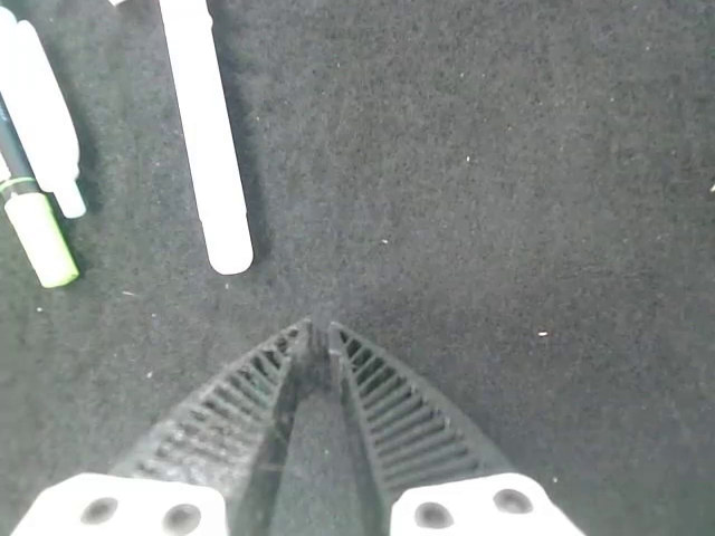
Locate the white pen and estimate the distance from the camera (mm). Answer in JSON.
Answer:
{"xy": [39, 101], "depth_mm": 143}

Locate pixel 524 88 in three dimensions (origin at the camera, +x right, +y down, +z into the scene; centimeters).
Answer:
(4.8, -4.8, 14.1)

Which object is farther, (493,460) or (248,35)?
(248,35)

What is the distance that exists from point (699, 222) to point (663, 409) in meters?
0.051

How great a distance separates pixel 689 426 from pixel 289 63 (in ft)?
0.488

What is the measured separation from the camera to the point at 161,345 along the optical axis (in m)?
0.148

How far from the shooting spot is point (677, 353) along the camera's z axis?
0.446 feet

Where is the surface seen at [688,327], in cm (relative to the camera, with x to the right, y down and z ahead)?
(9.0, 1.8, 13.6)

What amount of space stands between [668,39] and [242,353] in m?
0.146

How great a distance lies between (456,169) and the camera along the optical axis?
143 mm

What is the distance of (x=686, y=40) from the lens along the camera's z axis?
0.138 metres

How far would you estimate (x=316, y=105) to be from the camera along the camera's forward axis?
14.7 centimetres

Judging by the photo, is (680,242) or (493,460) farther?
(680,242)

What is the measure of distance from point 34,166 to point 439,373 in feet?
0.418

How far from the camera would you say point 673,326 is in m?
0.136

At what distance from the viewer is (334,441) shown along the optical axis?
0.456 ft

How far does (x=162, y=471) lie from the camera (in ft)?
0.276
